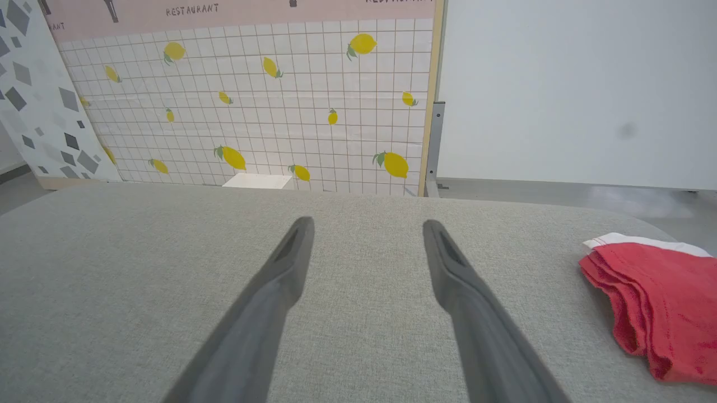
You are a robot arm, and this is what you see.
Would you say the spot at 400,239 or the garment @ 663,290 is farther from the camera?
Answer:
the spot at 400,239
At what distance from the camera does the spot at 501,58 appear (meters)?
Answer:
0.880 m
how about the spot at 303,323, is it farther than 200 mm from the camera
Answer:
yes
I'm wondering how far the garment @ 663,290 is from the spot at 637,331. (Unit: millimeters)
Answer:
41 mm
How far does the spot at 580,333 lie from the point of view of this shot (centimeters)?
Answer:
22.4 cm
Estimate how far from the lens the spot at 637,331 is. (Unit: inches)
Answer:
8.0 in
